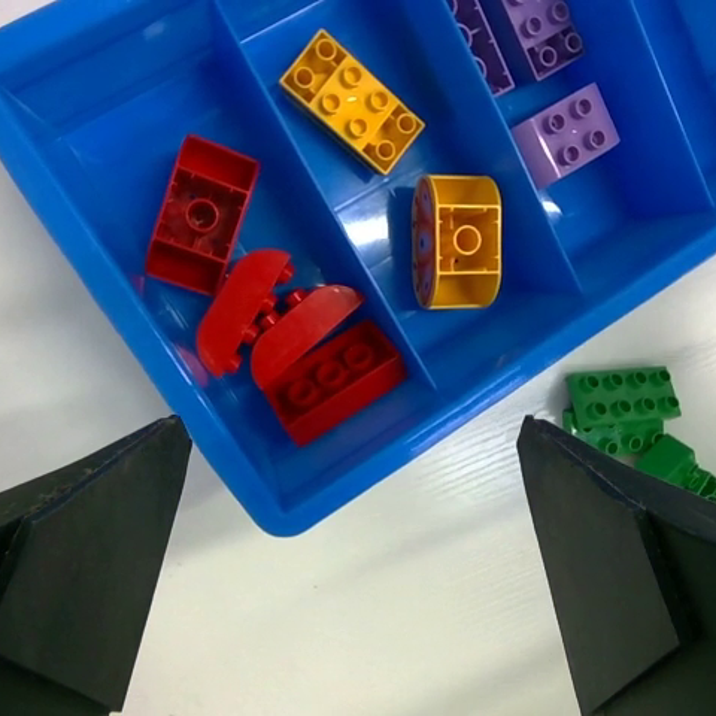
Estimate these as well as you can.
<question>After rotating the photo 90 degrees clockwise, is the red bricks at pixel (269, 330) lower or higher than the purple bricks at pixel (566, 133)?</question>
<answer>higher</answer>
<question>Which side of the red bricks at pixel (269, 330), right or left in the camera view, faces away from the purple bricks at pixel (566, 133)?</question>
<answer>left</answer>
